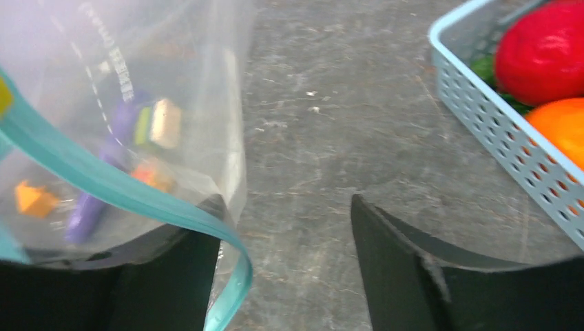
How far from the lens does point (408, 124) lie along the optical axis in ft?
1.00

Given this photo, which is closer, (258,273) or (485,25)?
(485,25)

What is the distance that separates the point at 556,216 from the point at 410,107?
153 millimetres

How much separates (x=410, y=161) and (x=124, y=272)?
27.5 cm

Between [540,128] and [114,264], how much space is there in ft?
0.80

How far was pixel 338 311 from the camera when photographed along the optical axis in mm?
261

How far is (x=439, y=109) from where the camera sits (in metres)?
0.30

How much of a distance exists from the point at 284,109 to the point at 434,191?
196mm

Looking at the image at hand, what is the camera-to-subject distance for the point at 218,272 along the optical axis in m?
0.32

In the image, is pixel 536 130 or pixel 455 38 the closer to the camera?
pixel 536 130

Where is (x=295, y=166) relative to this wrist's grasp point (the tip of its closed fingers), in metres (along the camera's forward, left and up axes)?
(0.185, -0.007, 0.017)

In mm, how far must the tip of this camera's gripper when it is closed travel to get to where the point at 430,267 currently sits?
90

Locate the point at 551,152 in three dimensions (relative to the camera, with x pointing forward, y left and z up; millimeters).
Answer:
(176, -155, 9)

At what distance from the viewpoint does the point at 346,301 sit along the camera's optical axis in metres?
0.26

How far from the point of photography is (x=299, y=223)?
306 millimetres

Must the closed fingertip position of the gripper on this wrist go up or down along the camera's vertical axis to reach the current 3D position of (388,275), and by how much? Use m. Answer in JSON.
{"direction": "down", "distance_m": 0.017}

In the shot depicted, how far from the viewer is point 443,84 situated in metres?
0.27

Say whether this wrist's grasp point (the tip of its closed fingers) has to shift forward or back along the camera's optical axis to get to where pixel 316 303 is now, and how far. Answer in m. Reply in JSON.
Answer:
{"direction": "forward", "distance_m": 0.120}

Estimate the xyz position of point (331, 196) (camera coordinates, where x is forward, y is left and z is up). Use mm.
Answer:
(305, -42, -31)

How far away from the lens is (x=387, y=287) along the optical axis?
0.09 m

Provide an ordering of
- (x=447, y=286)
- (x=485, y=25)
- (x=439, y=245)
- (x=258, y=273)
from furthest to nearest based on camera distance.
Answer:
(x=258, y=273), (x=485, y=25), (x=439, y=245), (x=447, y=286)

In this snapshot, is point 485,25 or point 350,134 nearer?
point 485,25

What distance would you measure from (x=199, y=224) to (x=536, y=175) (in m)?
0.24

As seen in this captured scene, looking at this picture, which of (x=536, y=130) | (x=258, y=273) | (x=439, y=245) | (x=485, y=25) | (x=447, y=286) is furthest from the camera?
(x=258, y=273)

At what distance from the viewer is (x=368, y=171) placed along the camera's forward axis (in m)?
0.30

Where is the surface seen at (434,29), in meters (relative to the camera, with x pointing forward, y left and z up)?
(0.238, -0.116, 0.110)

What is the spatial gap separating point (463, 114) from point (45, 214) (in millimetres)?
593
